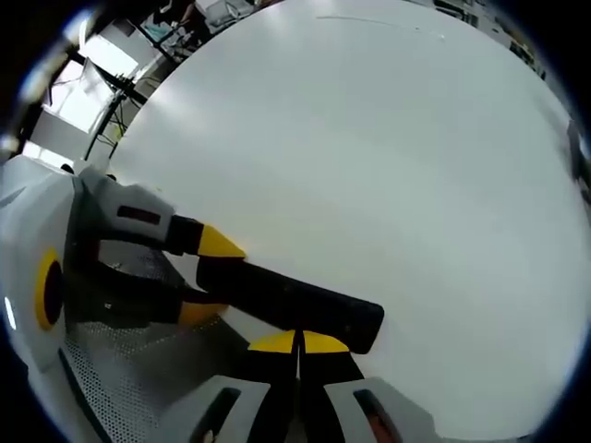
In the actual world, the remote at (x=295, y=303) is how far from pixel (x=204, y=116)? I need it in cm. Round it. Just the number. 27
please estimate depth for the remote at (x=295, y=303)
I need it in cm. Round it. Just the number. 13
If you measured from the camera, would pixel (x=271, y=237) or pixel (x=204, y=116) be closer? pixel (x=271, y=237)
Check whether pixel (x=396, y=280) lies at a greater depth than pixel (x=280, y=260). Answer yes or no. no
More than 7 centimeters between the camera and pixel (x=446, y=245)? Answer yes or no. yes
I need to know: is pixel (x=160, y=113) nearer the camera than pixel (x=374, y=201) is? Answer yes or no. no
